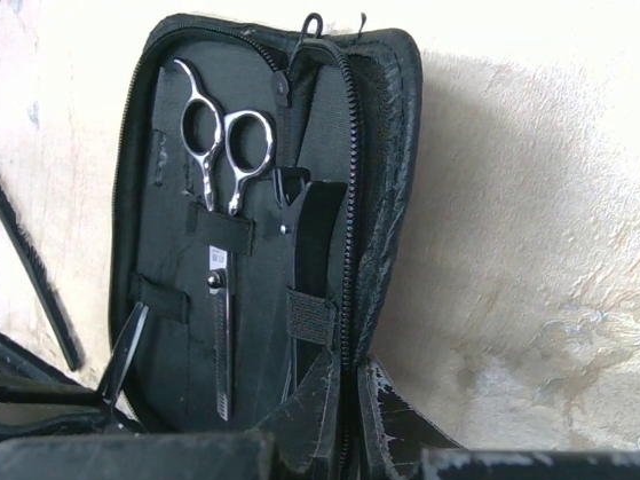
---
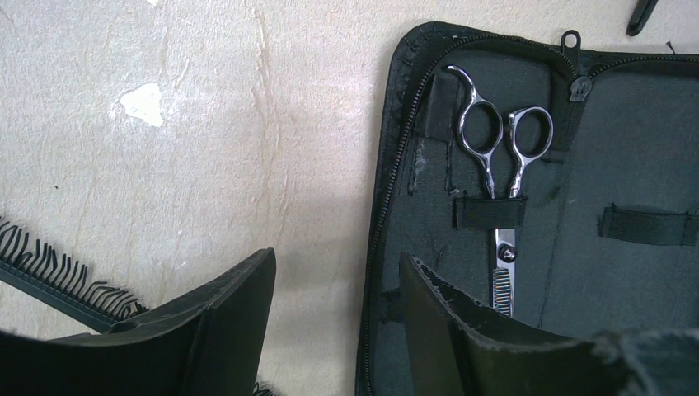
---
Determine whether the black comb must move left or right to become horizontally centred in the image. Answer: right
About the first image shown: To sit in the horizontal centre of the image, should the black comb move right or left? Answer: right
